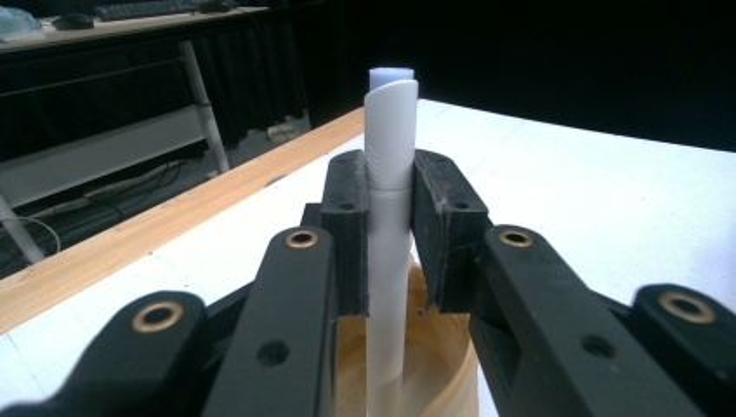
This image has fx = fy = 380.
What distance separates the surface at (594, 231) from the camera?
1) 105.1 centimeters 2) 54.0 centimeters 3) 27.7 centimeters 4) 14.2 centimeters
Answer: 3
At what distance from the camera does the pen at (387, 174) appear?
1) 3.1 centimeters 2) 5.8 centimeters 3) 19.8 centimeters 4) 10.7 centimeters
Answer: 4
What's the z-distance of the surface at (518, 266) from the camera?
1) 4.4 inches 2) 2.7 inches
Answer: 2
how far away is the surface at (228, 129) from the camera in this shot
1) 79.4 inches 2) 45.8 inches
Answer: 1
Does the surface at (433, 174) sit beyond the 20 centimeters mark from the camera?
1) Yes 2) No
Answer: 2
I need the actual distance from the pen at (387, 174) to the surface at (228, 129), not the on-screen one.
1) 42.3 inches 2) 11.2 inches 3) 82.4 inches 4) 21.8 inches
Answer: 3
